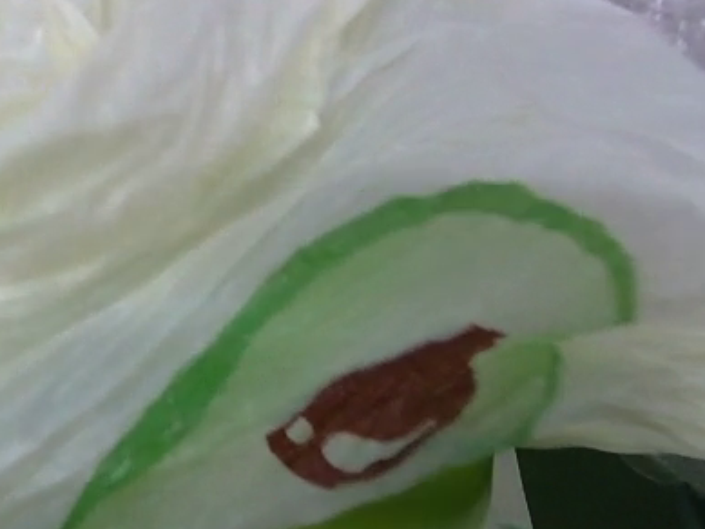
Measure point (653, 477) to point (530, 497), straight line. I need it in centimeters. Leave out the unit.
5.0
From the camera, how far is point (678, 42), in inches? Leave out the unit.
9.4
